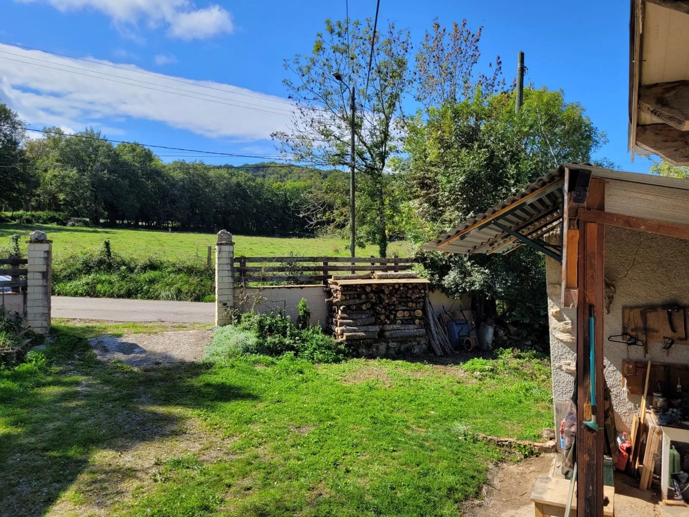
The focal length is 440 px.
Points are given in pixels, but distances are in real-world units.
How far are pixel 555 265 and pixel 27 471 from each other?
6348 millimetres

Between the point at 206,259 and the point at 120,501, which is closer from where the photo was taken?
the point at 120,501

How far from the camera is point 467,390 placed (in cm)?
787

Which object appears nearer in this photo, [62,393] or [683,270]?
[683,270]

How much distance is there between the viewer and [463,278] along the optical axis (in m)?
11.5

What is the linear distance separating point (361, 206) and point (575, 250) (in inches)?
648

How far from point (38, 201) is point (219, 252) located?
39.7m

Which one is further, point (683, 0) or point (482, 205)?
point (482, 205)

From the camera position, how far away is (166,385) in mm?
7332

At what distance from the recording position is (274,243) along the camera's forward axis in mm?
35688

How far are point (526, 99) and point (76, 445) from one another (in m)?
19.0

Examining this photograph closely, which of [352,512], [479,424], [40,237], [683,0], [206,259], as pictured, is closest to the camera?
[683,0]

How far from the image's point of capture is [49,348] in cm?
866

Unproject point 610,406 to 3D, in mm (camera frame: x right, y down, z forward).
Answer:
(2876, 1596, 4750)

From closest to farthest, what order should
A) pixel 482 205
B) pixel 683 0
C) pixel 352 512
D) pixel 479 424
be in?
pixel 683 0 < pixel 352 512 < pixel 479 424 < pixel 482 205

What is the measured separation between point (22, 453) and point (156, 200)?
4842 cm

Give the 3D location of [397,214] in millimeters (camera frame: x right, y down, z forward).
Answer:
(2215, -1855, 18391)

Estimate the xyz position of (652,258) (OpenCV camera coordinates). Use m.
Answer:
(3.44, 0.00, 4.91)

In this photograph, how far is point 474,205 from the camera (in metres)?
11.7

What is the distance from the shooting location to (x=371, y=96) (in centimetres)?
1902

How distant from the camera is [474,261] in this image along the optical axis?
37.6 feet

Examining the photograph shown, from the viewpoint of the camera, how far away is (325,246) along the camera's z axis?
32.5 m

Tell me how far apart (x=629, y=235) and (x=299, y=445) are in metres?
4.53
